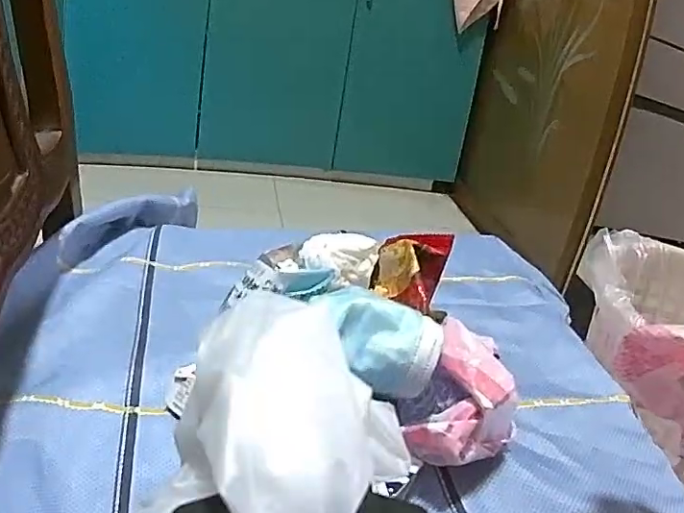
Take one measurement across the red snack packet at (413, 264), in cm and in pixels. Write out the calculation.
Real size ≈ 4.5 cm
Edge pixels: (379, 252), (441, 275)
Apparent size = √((441 - 379)² + (275 - 252)²) = 66 px
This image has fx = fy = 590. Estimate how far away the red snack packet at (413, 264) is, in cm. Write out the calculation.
Distance from the camera = focal length · real size / apparent size = 590 · 4.5 / 66 = 40.2 cm
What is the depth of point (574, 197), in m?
1.227
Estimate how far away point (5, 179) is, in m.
0.302
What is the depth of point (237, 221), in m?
1.532
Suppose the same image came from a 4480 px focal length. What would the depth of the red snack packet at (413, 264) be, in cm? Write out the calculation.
Distance from the camera = focal length · real size / apparent size = 4480 · 4.5 / 66 = 305.5 cm
